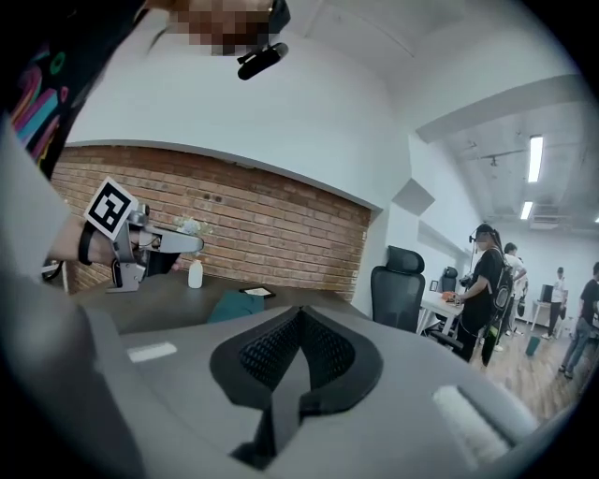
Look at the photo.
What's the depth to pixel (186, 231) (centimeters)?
48 centimeters
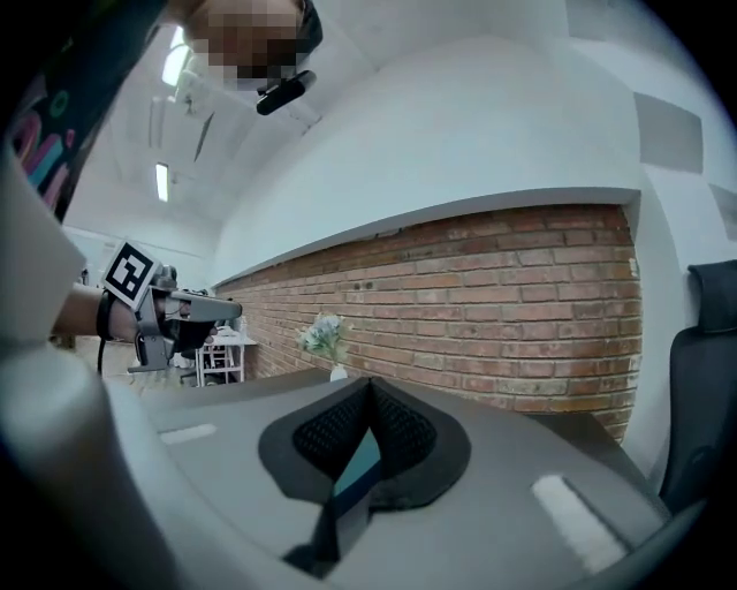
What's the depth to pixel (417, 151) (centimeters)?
57 centimeters
